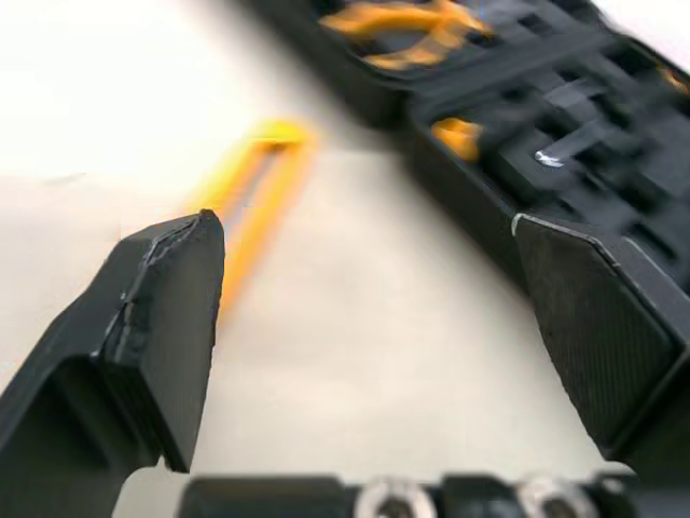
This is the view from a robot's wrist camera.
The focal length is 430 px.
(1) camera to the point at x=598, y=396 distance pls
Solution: Approximately 7 cm.
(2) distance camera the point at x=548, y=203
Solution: Approximately 20 cm.
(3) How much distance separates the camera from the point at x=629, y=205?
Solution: Approximately 21 cm.
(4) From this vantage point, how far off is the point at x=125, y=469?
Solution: Approximately 6 cm.
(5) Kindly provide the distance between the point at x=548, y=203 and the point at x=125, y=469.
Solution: Approximately 20 cm.
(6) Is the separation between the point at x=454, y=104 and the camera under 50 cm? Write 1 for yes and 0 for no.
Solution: 1
